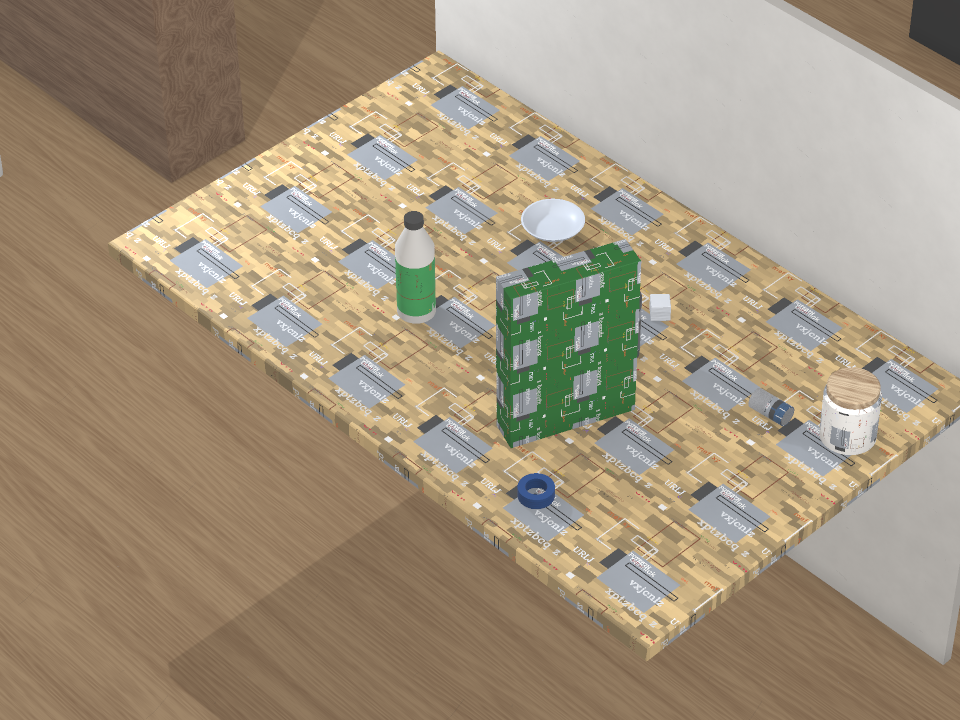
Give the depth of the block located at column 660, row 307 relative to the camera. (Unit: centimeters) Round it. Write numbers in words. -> four hundred twenty-eight centimetres
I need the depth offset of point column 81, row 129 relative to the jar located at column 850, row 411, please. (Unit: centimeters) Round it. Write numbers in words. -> one hundred sixty-three centimetres
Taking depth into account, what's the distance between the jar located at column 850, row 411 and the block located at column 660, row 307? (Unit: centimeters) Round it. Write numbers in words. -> forty centimetres
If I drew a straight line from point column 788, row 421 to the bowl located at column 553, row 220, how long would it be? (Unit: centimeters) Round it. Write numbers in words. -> fifty-seven centimetres
